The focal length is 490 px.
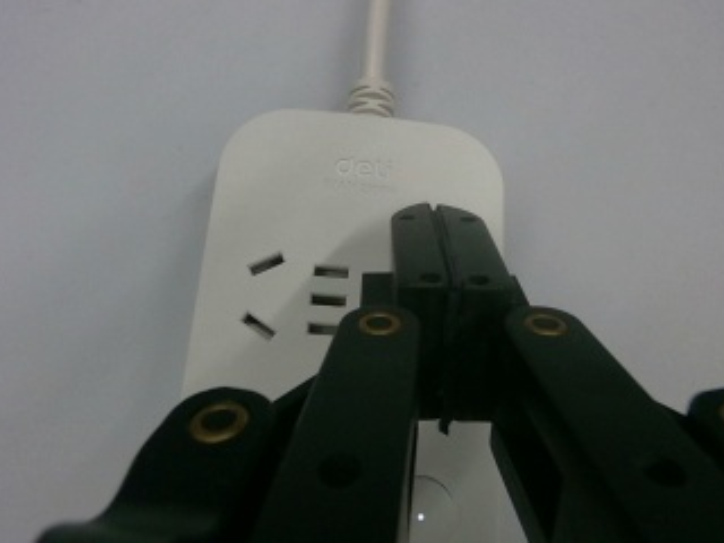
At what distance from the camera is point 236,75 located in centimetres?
15.7

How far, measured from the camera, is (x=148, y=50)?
0.519 feet

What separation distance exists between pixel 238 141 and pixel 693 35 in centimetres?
16.3

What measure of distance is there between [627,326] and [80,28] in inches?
7.56

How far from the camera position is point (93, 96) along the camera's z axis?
6.08 inches

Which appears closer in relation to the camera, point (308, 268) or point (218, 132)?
point (308, 268)

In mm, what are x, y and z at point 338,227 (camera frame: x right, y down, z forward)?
(-5, -10, 113)

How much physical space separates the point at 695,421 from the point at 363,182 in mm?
82

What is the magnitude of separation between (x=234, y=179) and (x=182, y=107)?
0.05 metres

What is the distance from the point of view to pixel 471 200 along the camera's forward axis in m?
0.12

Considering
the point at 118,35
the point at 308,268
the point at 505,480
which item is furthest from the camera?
the point at 118,35

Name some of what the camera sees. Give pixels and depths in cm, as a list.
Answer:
- pale desk (711, 136): 15.6 cm
- white power strip (292, 247): 11.2 cm

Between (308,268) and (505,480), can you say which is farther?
(308,268)

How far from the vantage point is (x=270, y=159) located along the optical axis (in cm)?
11.7

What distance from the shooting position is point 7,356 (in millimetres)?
136

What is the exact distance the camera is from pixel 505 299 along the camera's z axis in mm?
79

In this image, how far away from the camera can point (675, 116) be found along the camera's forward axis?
0.517ft

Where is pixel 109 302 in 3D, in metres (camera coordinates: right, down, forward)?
(-0.069, 0.008, 0.140)
